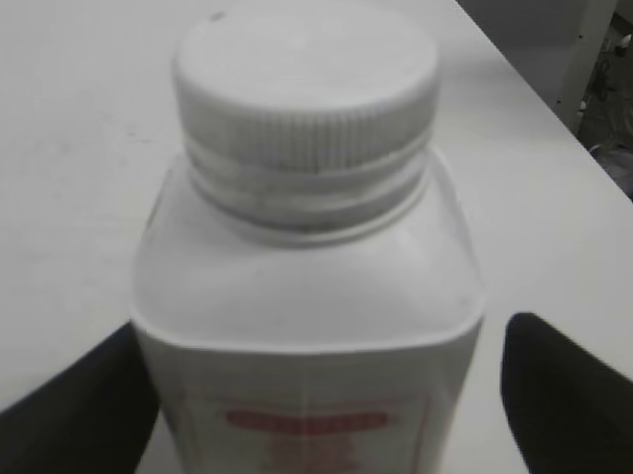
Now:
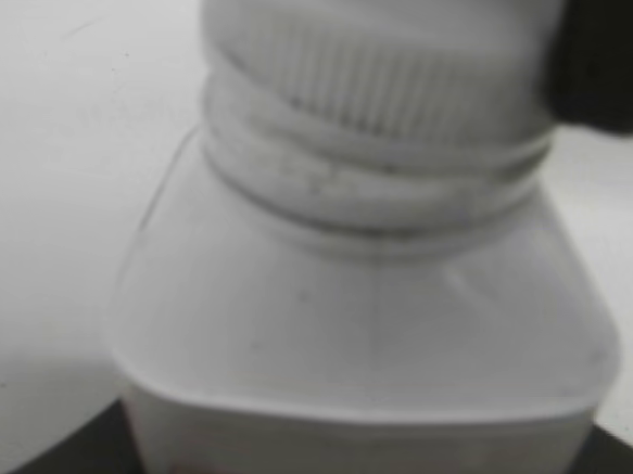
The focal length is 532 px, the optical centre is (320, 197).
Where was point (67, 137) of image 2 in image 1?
out of view
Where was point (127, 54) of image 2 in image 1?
out of view
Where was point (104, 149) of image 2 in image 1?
out of view
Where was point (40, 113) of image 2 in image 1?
out of view
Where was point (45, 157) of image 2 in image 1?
out of view
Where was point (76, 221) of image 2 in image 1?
out of view
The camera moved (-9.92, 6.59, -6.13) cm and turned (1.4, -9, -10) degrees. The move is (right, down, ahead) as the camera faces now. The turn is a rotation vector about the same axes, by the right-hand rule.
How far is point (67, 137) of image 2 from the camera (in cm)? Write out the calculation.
Same point in image 1: out of view, so can't triangulate
Depth ≈ 23.6 cm
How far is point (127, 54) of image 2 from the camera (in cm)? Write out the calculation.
Same point in image 1: out of view, so can't triangulate
Depth ≈ 29.9 cm
